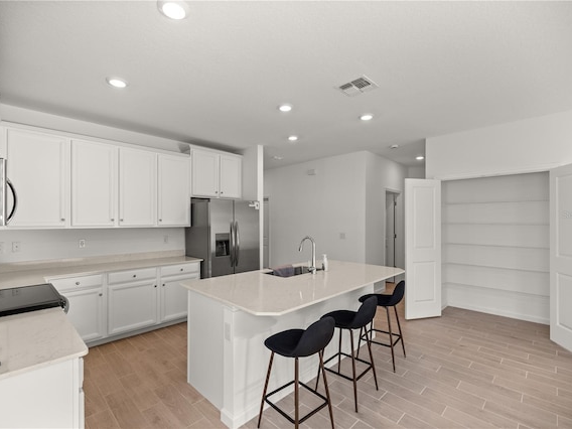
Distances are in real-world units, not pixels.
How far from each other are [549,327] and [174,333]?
4.83m

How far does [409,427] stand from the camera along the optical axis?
2130mm

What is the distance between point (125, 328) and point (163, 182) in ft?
6.15

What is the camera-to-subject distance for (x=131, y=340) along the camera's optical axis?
354 cm

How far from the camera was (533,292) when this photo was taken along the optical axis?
14.3 ft

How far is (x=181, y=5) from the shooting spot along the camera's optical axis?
172 centimetres

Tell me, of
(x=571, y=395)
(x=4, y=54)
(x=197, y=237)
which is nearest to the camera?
(x=4, y=54)

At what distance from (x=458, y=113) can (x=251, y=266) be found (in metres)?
3.30

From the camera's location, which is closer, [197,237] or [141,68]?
[141,68]

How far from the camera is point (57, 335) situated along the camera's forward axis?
152 centimetres

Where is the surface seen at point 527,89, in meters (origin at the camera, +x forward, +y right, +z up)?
(2.98, 2.26, 1.18)

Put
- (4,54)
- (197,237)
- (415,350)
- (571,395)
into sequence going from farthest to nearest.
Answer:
(197,237) > (415,350) > (571,395) > (4,54)

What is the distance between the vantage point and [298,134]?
172 inches

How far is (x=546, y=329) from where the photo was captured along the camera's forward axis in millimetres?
4052

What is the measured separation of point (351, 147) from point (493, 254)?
2.68 metres

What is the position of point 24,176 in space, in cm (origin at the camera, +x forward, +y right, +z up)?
(305, -267, 39)

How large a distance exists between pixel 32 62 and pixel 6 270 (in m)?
2.20

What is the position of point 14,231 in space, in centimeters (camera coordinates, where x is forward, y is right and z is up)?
(324, -294, -18)

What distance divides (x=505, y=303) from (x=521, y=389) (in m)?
2.30

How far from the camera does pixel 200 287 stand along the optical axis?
2431 mm

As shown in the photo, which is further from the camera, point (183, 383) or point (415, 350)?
point (415, 350)

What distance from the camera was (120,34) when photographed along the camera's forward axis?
198cm

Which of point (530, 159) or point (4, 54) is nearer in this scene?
point (4, 54)
